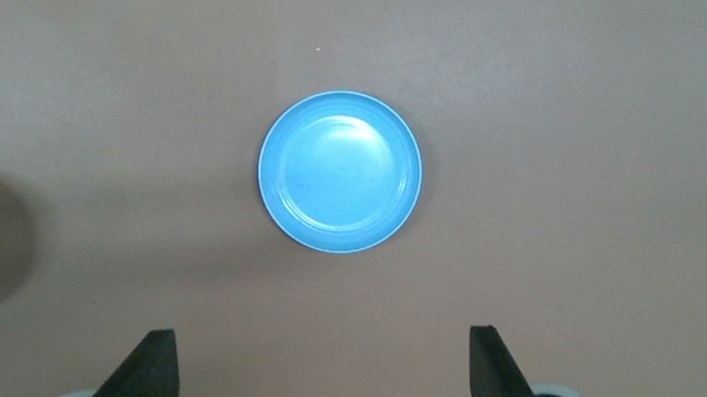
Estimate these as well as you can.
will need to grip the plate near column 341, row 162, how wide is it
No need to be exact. 19 centimetres
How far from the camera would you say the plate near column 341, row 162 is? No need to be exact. 61 centimetres
